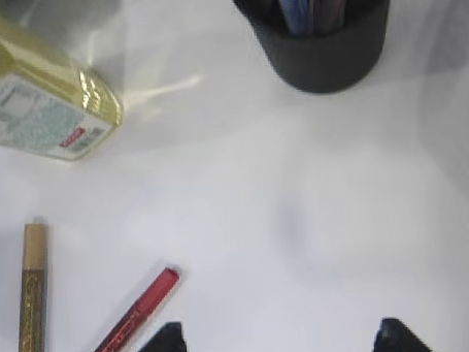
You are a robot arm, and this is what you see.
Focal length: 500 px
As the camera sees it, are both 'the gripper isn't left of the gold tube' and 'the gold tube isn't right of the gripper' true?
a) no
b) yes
b) yes
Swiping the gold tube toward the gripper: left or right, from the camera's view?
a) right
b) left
a) right
